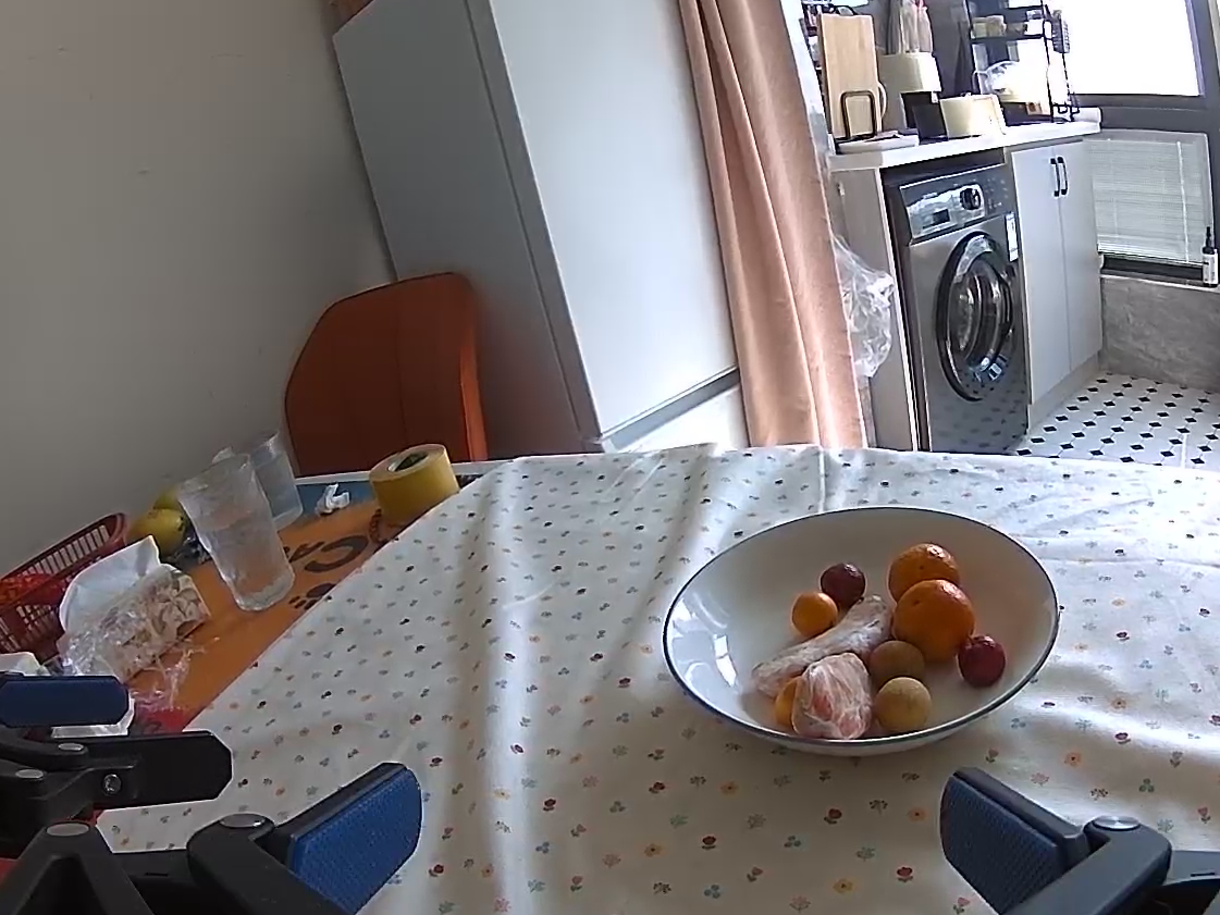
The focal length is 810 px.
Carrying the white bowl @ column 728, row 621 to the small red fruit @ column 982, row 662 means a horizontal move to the right in the frame.
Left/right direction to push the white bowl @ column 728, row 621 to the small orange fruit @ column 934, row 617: right.
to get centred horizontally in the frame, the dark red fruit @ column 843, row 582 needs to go left.
